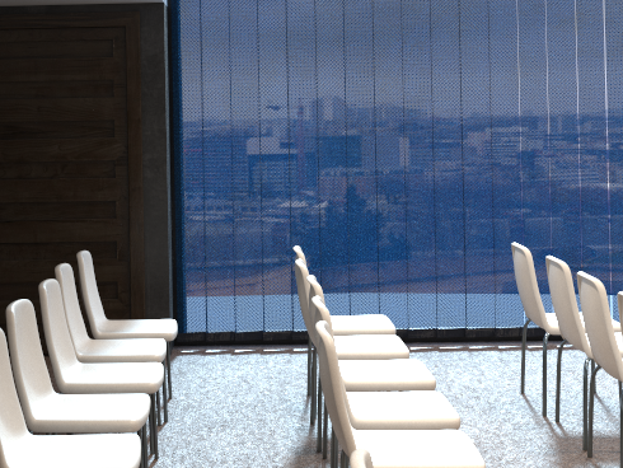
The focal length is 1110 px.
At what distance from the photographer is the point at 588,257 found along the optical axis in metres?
8.15

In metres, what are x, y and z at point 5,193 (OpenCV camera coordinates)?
(-2.14, -0.27, 7.68)

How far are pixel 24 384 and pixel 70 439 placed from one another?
50cm

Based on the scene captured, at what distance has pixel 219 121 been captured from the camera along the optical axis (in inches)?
312

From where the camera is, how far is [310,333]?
18.7 feet

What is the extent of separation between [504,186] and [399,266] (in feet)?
3.06

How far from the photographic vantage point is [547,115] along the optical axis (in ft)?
26.5

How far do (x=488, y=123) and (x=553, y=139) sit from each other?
463 millimetres

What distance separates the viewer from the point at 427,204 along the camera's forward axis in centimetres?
807

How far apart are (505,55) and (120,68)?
273cm

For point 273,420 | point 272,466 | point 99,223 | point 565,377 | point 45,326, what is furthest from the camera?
point 99,223

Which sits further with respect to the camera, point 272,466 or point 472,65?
point 472,65

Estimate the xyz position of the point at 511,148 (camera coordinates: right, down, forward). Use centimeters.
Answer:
(142, -62, 806)

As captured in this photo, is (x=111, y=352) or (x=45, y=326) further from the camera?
(x=111, y=352)

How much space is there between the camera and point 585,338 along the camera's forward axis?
5.64 metres

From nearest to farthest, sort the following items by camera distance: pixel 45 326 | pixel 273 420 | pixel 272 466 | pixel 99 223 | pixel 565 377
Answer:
pixel 45 326
pixel 272 466
pixel 273 420
pixel 565 377
pixel 99 223

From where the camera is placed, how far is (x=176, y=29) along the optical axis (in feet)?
25.6

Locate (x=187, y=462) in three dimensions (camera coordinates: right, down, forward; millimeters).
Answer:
(-595, 1077, 5428)

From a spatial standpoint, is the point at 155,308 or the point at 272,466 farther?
the point at 155,308

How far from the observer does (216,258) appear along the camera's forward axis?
8.01 m

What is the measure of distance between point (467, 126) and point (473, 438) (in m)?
2.82

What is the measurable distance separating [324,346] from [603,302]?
1719mm

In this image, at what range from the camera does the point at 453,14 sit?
7948 millimetres
